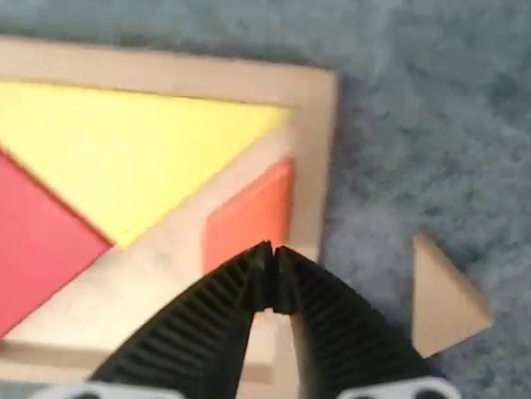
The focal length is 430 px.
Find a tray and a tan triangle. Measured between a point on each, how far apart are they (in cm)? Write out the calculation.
Tray: pixel (320, 149), depth ≈ 12.0 cm
Tan triangle: pixel (446, 296), depth ≈ 13.4 cm
Gap across the image ≈ 6.0 cm
Depth gap = 13.4 - 12.0 = 1.4 cm
Straight-line distance = sqrt(gap across the image^2 + depth gap^2) = sqrt(6.0^2 + 1.4^2) = 6.2 cm
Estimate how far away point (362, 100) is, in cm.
12.2
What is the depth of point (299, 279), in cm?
11.0
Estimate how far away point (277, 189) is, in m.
0.125
